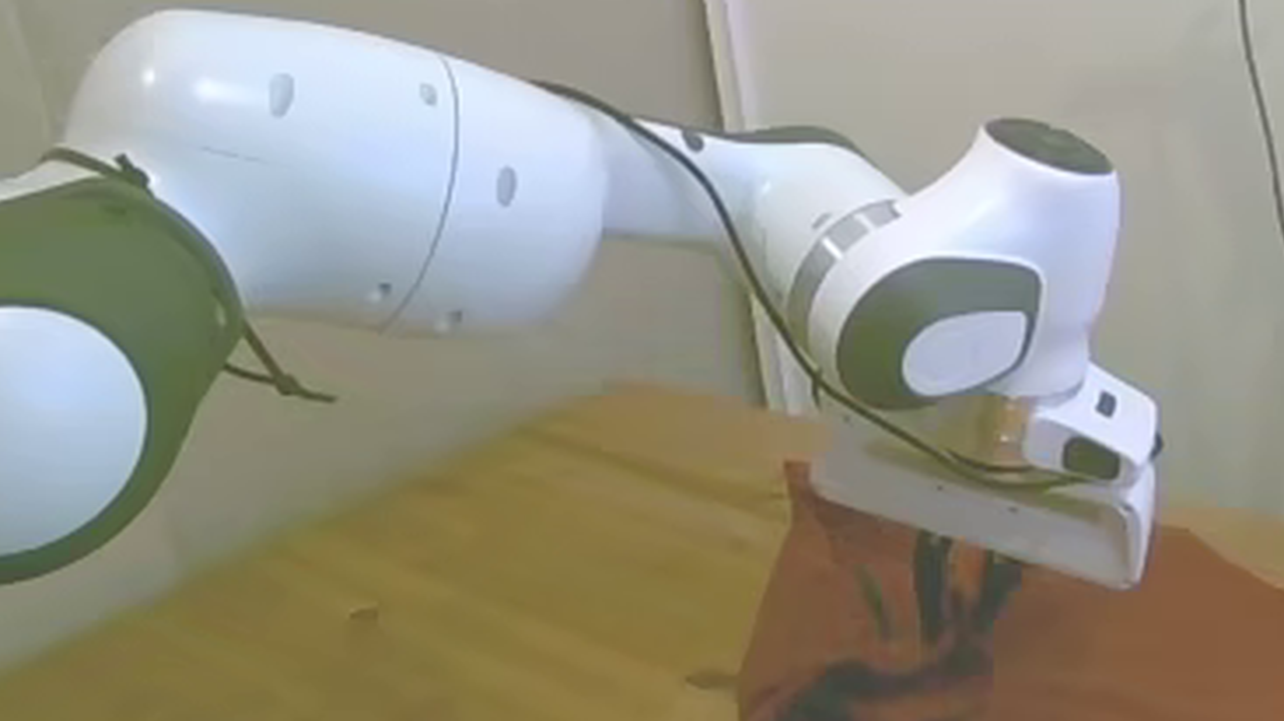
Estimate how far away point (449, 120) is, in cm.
50.0
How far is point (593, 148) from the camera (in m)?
0.541
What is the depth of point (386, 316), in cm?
50.8
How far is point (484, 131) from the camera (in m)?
0.498
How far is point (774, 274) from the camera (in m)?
0.687
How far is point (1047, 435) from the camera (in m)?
0.725
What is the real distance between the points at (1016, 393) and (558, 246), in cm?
29.0
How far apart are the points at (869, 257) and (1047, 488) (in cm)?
20.5
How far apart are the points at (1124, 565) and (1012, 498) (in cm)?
7.0
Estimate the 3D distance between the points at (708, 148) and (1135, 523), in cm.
30.3
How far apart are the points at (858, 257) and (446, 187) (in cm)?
21.8
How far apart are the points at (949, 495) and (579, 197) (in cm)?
34.9
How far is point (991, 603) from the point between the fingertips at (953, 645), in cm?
5.6
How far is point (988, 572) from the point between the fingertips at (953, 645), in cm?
7.5
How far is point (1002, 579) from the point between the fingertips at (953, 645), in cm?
7.5
